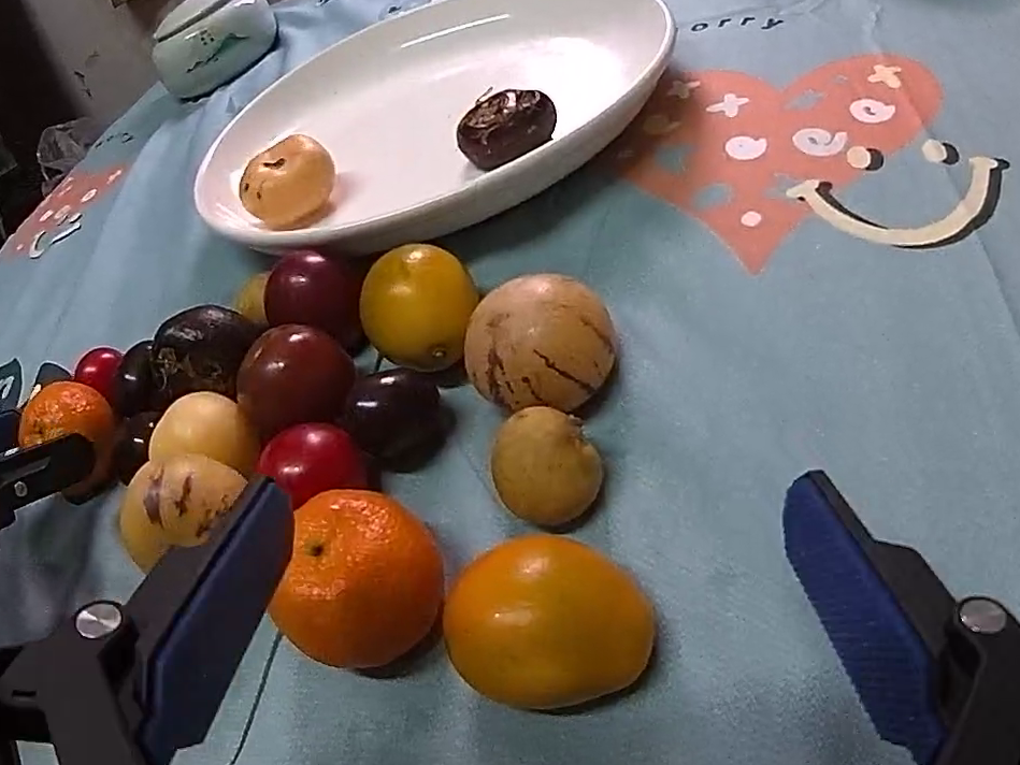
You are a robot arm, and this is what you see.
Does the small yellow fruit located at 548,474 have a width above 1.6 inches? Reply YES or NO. NO
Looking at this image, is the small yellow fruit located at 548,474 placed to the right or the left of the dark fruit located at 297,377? right
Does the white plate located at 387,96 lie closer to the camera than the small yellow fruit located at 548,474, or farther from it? farther
